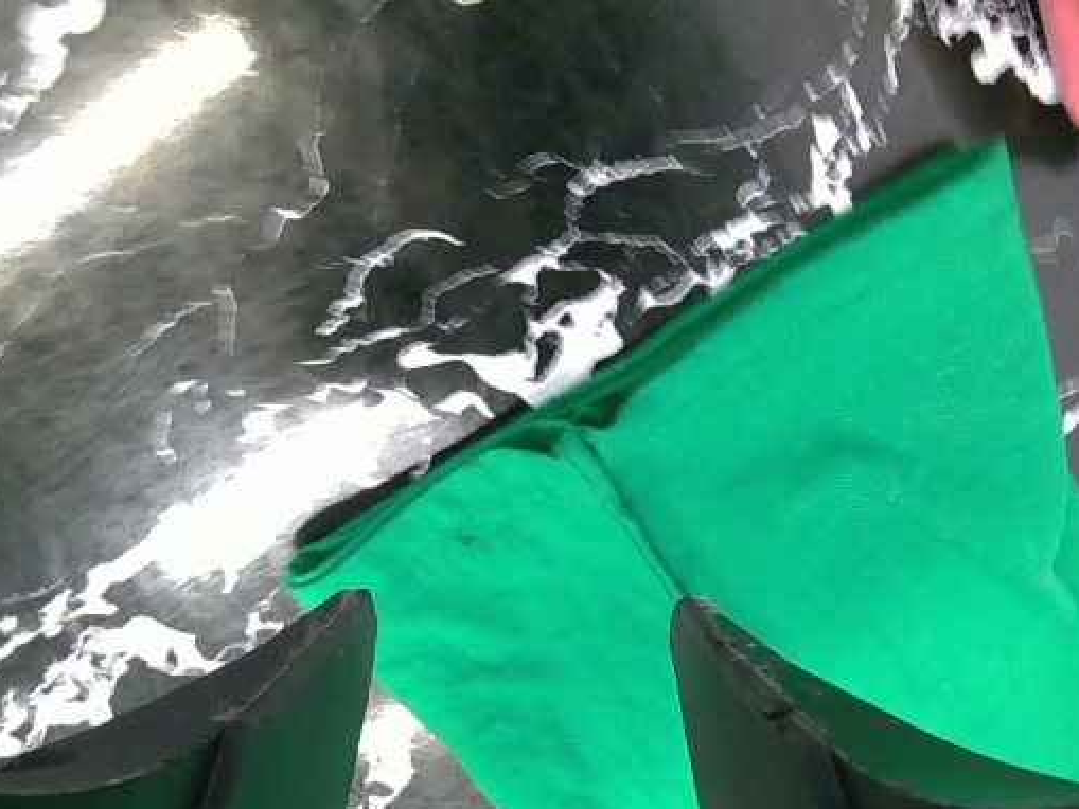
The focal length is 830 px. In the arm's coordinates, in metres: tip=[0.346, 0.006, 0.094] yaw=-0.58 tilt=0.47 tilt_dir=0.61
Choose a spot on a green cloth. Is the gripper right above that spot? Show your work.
Green cloth: at (823, 456)
Spot straight below the gripper: (470, 463)
Error right in the picture ≈ 0.103 m
Error up in the picture ≈ -0.003 m
Picture right, in the arm's axes = (cos(yaw), sin(yaw)) = (cos(-0.58), sin(-0.58)) = (0.836, -0.548)
Picture up, in the arm's axes = (-sin(yaw), cos(yaw)) = (0.548, 0.836)
Move = error right × picture right + error up × picture up = 0.103 × (0.836, -0.548) + (-0.003) × (0.548, 0.836) = (0.084, -0.059) m
New position = tip + move = (0.346, 0.006) + (0.084, -0.059) = (0.430, -0.053) m
Length of the move = √(0.084² + (-0.059)²) = 0.103 m
Lined up (within 0.02 m)? 0.103 ≥ 0.02, so no
